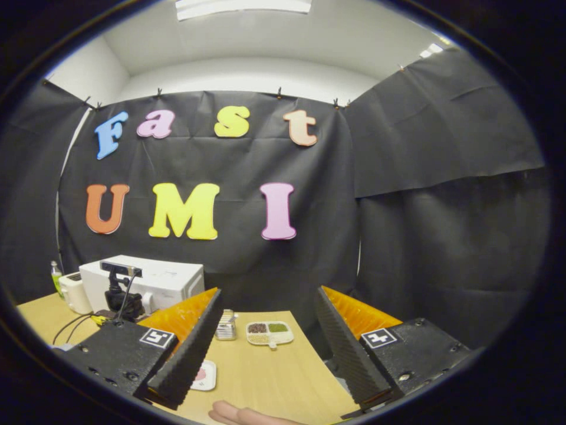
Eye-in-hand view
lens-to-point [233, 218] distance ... 34 in
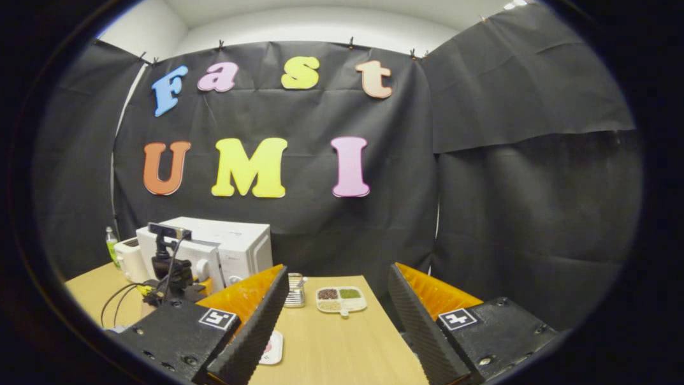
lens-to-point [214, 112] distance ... 31 in
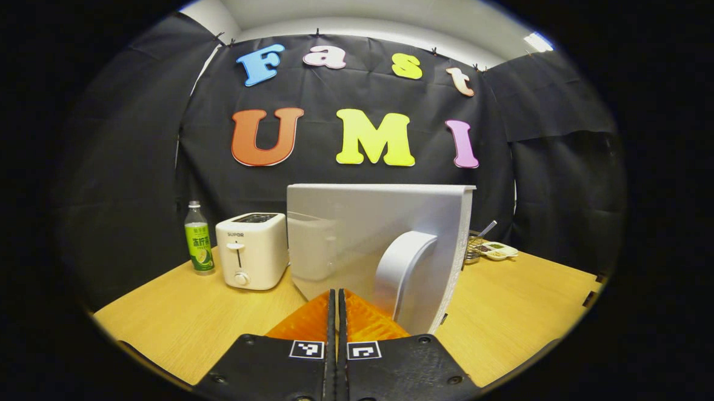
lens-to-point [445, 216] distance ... 5 in
